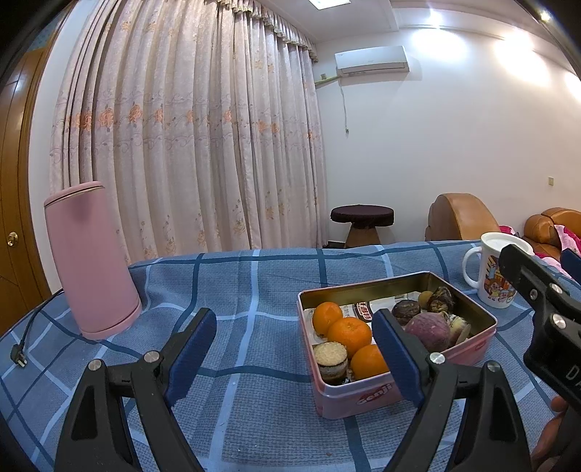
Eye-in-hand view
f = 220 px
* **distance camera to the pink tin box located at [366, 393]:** 0.4 feet.
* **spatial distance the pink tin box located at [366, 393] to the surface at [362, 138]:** 8.5 feet.
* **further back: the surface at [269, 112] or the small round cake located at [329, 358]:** The surface at [269, 112].
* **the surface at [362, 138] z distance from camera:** 7.2 feet.
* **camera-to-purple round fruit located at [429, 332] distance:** 0.6 feet.
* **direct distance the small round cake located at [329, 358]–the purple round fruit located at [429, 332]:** 0.3 feet.
